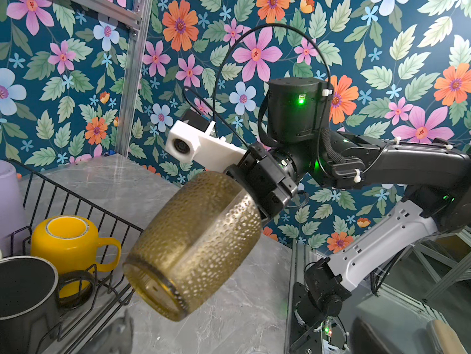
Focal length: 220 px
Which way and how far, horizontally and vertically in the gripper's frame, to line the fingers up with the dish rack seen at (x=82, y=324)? 9.8 inches to the left / 9.1 inches down
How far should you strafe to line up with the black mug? 9.7 inches to the left
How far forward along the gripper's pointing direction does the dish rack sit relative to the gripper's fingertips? approximately 7.0 inches
